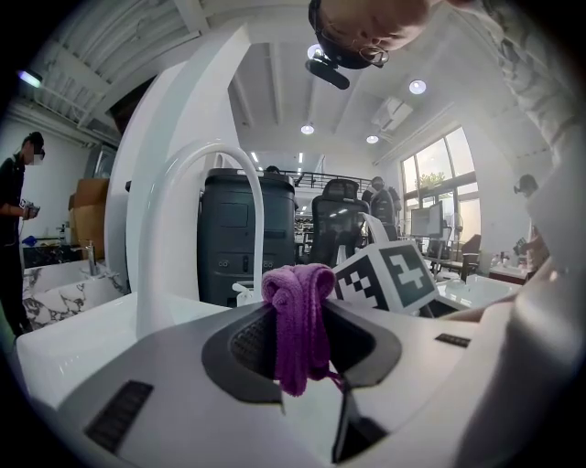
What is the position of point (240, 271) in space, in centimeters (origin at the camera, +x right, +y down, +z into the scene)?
(-28.3, 20.4, 67.3)

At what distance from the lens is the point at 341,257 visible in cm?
104.6

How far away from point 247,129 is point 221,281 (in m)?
6.585

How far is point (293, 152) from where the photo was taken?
18.489ft

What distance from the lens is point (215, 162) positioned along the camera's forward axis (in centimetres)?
166.1

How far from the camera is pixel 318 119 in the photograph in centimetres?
460.1

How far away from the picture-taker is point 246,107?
4058 mm

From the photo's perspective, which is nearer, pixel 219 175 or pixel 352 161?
pixel 219 175

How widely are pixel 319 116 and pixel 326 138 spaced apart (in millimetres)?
1002

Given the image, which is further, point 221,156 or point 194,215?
point 221,156

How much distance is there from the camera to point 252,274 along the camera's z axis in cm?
68.9

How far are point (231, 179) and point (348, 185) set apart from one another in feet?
2.690

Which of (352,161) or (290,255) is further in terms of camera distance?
(352,161)

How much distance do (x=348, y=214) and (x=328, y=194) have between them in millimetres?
217

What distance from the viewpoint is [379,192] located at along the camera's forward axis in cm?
148.9

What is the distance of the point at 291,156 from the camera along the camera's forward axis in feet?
18.951

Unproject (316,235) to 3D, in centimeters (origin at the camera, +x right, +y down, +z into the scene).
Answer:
(16.1, 2.1, 104.3)
